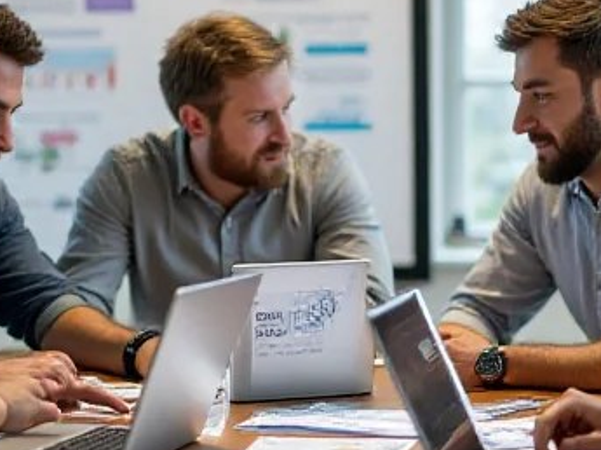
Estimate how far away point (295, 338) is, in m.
2.549
